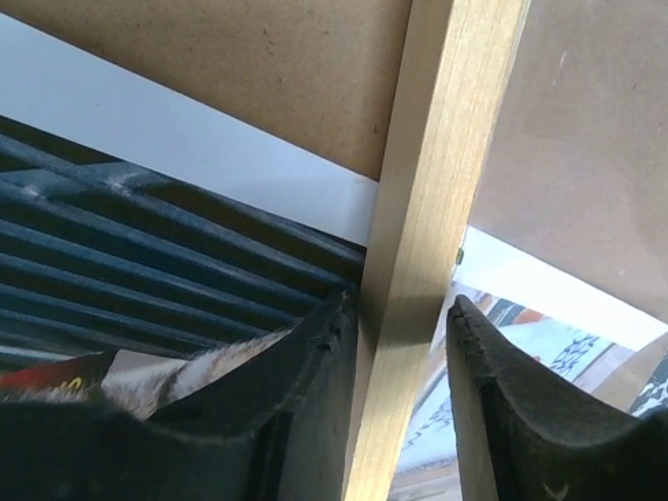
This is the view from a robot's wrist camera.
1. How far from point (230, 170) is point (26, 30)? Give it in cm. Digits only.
4.0
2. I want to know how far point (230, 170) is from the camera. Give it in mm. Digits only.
118
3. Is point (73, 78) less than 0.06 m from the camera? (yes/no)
no
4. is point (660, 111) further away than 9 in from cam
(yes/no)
no
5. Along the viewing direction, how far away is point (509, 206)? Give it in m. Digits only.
0.147
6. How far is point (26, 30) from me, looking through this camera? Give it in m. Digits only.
0.093
